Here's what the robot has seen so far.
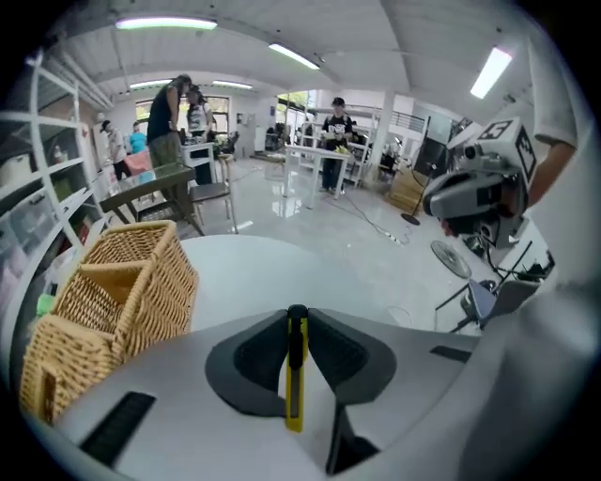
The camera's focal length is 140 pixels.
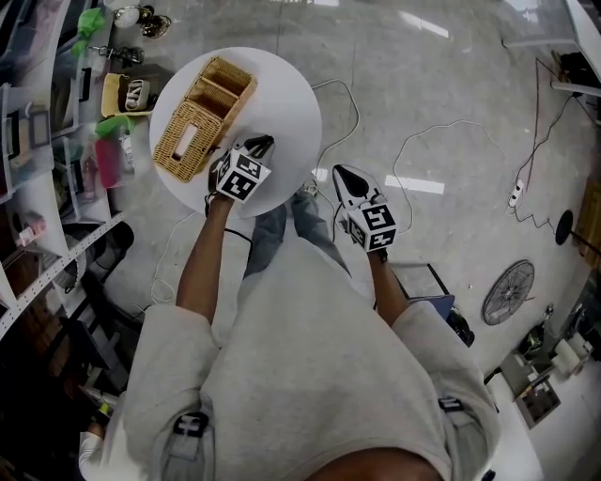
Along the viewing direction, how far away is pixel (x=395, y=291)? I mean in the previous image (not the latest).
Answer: Its depth is about 3.3 feet.
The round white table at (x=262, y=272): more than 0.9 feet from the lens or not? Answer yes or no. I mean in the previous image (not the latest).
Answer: no
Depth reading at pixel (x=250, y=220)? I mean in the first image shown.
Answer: It's about 5.0 feet away.
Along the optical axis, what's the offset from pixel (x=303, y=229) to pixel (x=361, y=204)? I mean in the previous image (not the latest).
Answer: 2.9 feet behind.
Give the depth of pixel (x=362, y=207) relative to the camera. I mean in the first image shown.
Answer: I'd estimate 7.5 feet.
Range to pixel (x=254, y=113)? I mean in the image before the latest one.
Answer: About 12.6 feet.
